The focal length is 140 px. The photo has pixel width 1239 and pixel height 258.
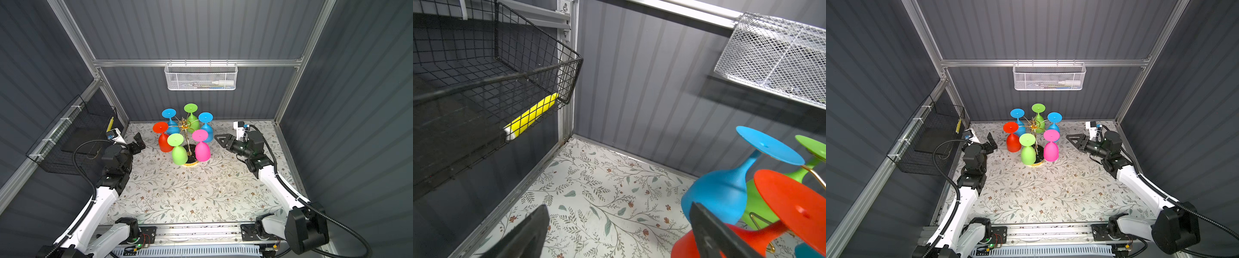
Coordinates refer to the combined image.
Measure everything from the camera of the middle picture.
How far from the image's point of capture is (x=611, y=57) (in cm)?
45.9

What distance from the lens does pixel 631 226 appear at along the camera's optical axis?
14.68 inches

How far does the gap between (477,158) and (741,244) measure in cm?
20.1

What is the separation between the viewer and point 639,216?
0.399 metres

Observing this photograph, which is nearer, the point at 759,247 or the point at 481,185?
the point at 759,247

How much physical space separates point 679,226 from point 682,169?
0.239 metres

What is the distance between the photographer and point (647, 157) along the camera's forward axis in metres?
0.610

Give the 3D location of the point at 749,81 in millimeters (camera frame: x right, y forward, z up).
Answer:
(266, 296, 92)

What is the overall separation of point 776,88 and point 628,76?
0.350m

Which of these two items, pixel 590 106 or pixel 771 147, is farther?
pixel 590 106

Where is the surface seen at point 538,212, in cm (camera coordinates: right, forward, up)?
(-4.7, 8.3, -4.5)

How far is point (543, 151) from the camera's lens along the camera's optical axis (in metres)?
0.528

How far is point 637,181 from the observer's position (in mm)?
487

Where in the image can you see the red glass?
[793,206]

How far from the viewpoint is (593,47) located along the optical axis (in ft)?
1.501

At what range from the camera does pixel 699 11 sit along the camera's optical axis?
34.4 centimetres

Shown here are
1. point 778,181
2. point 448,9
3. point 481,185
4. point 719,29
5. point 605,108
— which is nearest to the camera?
point 778,181

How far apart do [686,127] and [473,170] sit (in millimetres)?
580
